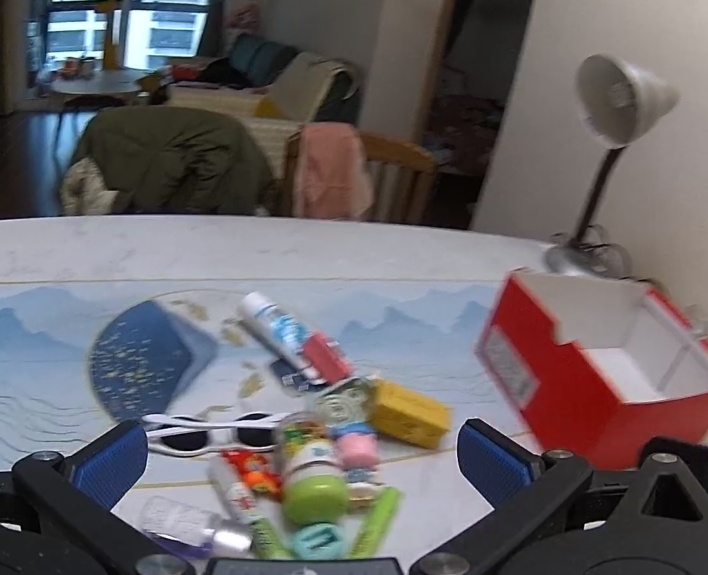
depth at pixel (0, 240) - 0.5 metres
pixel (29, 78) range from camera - 3.7 metres
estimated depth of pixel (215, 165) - 1.3 metres
